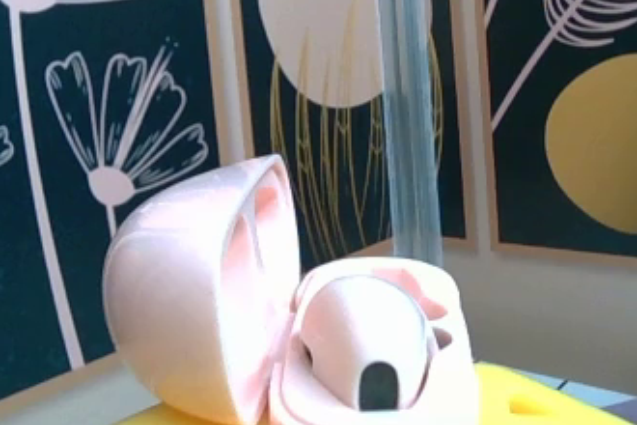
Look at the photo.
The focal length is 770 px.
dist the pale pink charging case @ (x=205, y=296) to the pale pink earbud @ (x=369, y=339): 0.6 inches
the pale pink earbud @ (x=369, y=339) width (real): 0.5 inches
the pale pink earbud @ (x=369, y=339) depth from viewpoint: 2.8 inches
